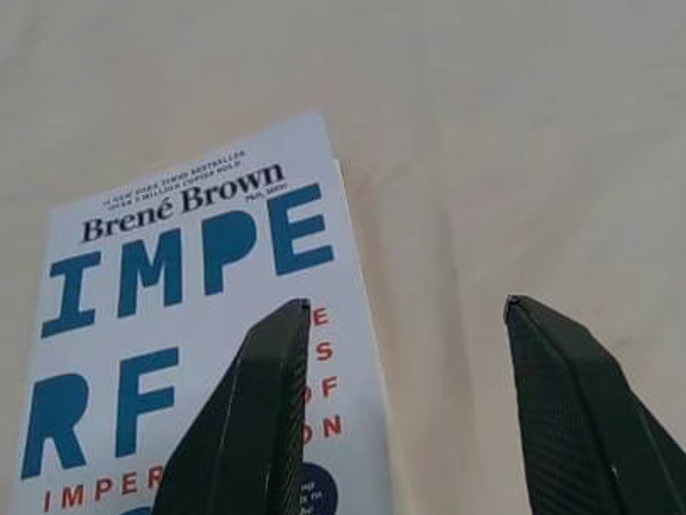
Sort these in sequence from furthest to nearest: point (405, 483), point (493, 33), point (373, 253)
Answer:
point (493, 33) > point (373, 253) > point (405, 483)

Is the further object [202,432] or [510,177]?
[510,177]

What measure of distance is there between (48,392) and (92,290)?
0.149ft

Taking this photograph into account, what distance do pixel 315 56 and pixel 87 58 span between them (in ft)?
0.436

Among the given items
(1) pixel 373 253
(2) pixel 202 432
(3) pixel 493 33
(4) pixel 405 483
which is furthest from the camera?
(3) pixel 493 33

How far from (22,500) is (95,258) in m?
0.102

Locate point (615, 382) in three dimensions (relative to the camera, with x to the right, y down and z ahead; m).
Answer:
(0.033, 0.015, 0.084)

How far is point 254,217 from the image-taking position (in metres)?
0.287

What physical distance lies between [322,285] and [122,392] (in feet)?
0.275

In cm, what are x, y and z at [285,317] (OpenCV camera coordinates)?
(-0.9, 0.9, 10.2)

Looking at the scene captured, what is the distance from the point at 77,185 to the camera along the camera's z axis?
13.15 inches

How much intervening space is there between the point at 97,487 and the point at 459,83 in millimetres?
250

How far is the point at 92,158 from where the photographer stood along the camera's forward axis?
0.343m

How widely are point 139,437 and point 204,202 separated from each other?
10.4 cm

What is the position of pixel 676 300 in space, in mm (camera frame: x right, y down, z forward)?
(133, 17, 274)

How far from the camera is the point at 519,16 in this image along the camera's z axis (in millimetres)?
381

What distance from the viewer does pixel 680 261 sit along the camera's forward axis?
0.932 feet

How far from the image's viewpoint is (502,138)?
32.9cm

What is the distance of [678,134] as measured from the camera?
12.79 inches

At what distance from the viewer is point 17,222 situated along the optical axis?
0.324 meters

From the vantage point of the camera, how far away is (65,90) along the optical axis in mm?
375

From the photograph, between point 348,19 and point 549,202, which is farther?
point 348,19

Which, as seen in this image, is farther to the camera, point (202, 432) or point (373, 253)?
point (373, 253)
